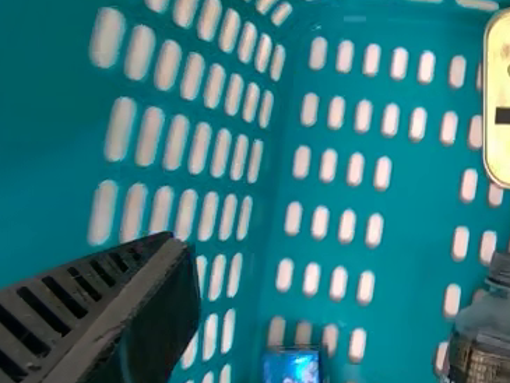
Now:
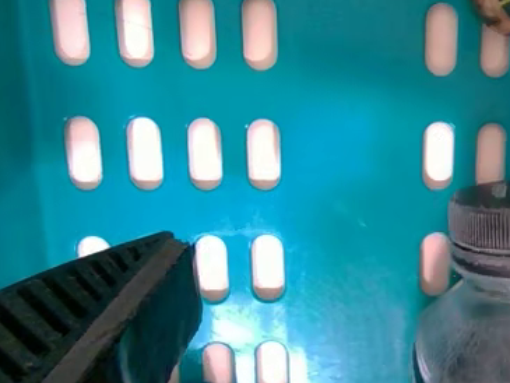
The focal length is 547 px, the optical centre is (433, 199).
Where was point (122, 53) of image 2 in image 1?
[320, 176]
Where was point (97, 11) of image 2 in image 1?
[314, 157]
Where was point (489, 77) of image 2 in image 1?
[490, 207]
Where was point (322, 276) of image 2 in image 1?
[391, 297]
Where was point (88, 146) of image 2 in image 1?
[295, 215]
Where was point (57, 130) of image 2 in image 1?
[284, 206]
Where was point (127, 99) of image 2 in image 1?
[318, 196]
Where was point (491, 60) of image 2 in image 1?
[492, 199]
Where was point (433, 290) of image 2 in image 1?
[448, 315]
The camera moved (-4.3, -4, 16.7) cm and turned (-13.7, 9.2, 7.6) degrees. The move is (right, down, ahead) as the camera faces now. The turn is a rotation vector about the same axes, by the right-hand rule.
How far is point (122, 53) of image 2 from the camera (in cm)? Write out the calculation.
In image 1: (320, 176)
Lens distortion: small
With the camera's turn undone = (320, 176) rotated by (13.7, -9.2, -7.6) degrees = (207, 60)
Disparity in x = 207 - 122 = 85 px
Pixels from centre = 207 - 433 = -226 px
Depth = (focal length * move right - pixels from centre * move ahead) / disparity = (547 * (-4.3) - (-226) * 16.7) / 85 = (-2352.1 - (-3774.2)) / 85 = 1422.1 / 85 = 16.7 cm
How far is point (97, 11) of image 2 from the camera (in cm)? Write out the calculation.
In image 1: (314, 157)
Lens distortion: small
With the camera's turn undone = (314, 157) rotated by (13.7, -9.2, -7.6) degrees = (195, 39)
Disparity in x = 195 - 97 = 98 px
Pixels from centre = 195 - 433 = -238 px
Depth = (focal length * move right - pixels from centre * move ahead) / disparity = (547 * (-4.3) - (-238) * 16.7) / 98 = (-2352.1 - (-3974.6)) / 98 = 1622.5 / 98 = 16.6 cm
